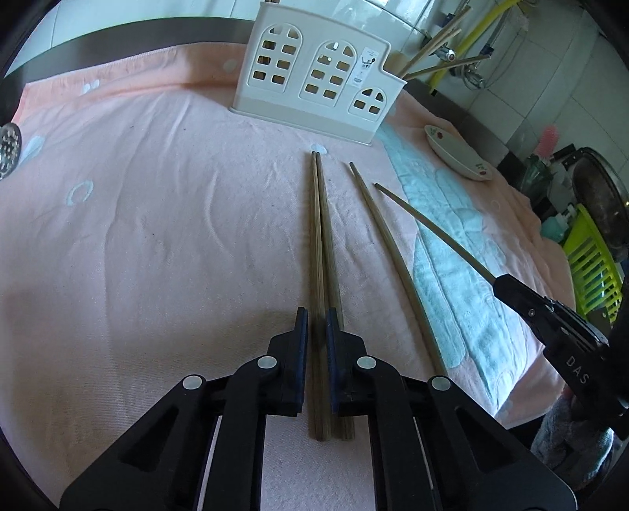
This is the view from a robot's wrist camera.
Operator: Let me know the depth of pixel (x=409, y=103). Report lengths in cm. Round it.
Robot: That's 42 centimetres.
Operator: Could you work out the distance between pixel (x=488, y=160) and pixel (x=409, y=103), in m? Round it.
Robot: Looks like 0.28 metres.
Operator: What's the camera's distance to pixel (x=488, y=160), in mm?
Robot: Around 491 millimetres.
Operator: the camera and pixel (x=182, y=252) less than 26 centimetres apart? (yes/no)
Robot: yes
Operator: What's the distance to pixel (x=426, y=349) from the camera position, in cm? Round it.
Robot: About 14 centimetres.
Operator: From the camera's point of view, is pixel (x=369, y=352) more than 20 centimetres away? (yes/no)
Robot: no
